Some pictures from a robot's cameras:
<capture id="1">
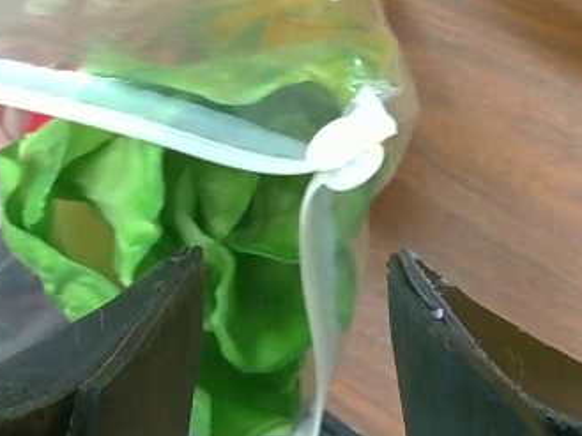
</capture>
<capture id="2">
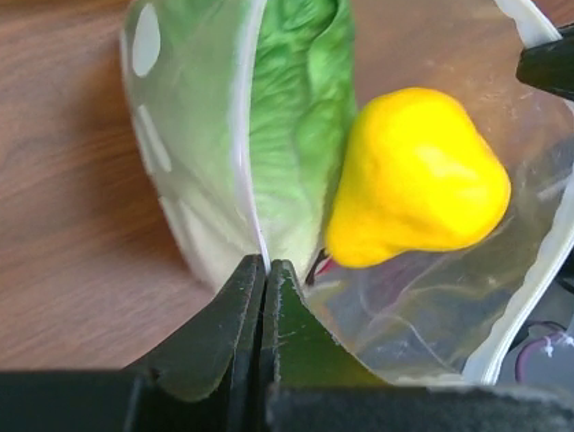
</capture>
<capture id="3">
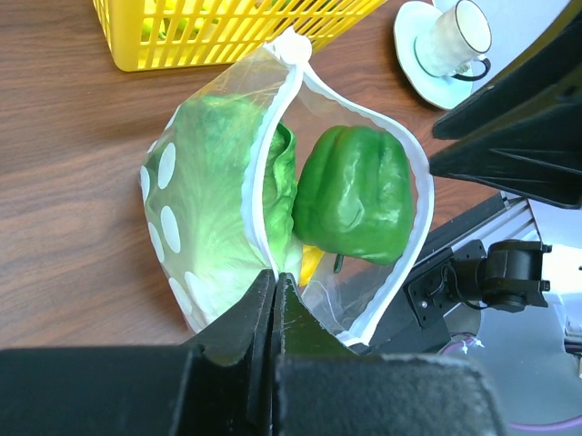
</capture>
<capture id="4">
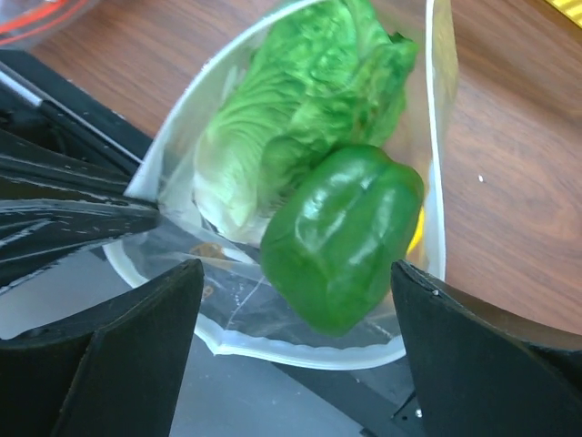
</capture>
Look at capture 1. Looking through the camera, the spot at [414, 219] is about 38.2 cm away.
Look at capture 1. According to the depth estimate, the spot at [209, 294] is 16.9 cm from the camera.
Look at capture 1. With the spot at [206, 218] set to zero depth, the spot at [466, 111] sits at 20.5 cm.
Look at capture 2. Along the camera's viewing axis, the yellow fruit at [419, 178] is 20.9 cm out.
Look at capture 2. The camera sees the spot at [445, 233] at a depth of 21.6 cm.
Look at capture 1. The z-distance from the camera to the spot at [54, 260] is 16.8 cm.
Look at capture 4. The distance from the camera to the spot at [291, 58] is 19.1 cm.
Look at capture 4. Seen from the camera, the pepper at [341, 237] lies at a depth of 16.7 cm.
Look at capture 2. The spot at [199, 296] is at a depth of 38.5 cm.
